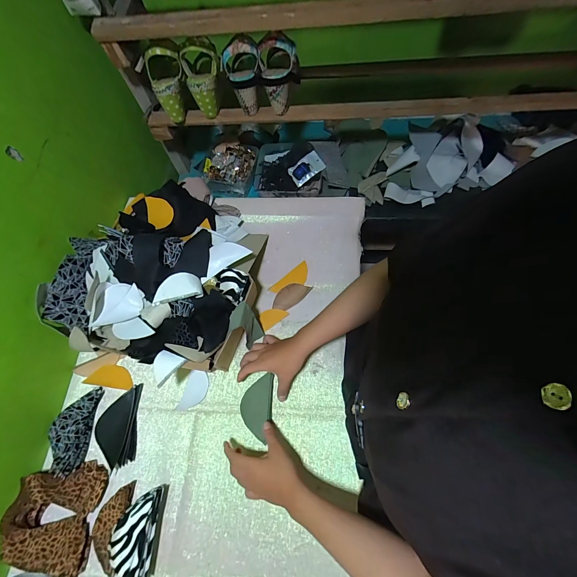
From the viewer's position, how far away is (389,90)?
79.7 centimetres

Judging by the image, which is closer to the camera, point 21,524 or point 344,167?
point 21,524

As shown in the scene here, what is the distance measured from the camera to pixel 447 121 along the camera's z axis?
79.3cm

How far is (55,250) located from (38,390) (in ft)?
0.88

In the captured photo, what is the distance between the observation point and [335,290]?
0.66 m

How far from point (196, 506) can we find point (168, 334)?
305mm

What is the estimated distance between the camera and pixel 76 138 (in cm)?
60.9

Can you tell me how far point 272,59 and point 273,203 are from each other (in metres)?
0.33

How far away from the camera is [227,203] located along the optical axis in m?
0.73

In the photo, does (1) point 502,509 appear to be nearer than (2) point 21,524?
Yes

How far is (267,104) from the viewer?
687 mm

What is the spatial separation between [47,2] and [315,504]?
0.94m

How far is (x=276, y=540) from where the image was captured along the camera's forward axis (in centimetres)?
49.0

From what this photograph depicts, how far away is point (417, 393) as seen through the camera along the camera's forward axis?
0.797 ft

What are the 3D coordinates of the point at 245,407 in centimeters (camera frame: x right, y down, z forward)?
(-8.2, 22.8, 56.0)

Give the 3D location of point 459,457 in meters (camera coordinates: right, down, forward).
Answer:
(0.118, 0.117, 0.204)

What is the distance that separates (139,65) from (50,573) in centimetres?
94.2

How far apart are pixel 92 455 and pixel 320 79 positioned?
1.00m

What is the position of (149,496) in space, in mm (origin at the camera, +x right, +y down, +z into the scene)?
(-230, 343, 484)

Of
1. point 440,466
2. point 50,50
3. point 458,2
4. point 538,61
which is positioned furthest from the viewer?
point 538,61

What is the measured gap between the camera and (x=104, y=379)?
0.60 metres

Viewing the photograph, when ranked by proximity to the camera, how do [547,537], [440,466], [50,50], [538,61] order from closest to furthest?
[547,537]
[440,466]
[50,50]
[538,61]

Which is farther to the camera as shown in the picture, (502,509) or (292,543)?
(292,543)
